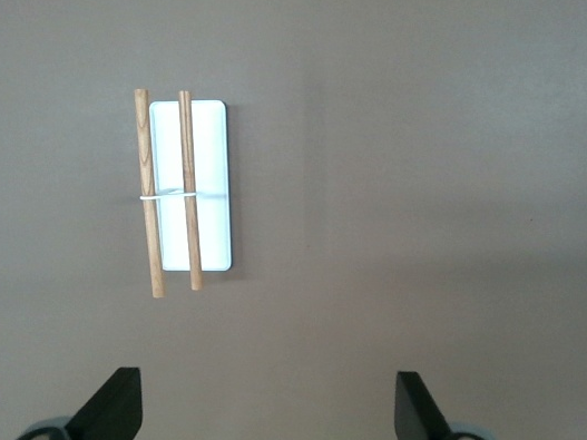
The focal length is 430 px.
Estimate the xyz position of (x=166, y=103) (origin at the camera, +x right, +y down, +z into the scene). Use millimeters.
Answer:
(-174, -160, 595)

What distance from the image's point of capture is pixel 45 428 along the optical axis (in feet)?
0.377

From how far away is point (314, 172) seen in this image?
0.605 metres

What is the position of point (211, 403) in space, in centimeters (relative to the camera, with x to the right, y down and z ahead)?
(-12.9, 28.9, 66.8)

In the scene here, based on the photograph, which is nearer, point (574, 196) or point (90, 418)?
point (90, 418)

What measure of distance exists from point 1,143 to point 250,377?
19.82 inches

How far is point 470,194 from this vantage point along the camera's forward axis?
59.6cm

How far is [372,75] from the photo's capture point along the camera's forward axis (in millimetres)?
582

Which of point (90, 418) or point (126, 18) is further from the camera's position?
point (126, 18)

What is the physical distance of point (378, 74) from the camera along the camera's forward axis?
0.581m

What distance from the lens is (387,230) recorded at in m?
0.611

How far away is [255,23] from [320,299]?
1.284 ft

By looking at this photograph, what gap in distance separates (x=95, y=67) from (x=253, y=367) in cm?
48.9

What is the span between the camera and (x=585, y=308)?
60.7cm

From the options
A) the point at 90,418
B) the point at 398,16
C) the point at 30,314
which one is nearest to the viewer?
the point at 90,418

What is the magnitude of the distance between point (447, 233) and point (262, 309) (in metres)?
0.289

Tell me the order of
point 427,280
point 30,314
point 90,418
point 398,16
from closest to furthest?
1. point 90,418
2. point 398,16
3. point 427,280
4. point 30,314

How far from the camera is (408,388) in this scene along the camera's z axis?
0.135 meters

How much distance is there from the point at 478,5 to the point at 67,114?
0.578m

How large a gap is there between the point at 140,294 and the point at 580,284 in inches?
25.25

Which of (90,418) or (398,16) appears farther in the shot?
(398,16)

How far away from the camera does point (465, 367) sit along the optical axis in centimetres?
63.1

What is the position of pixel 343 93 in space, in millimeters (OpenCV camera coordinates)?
(68, -171, 588)
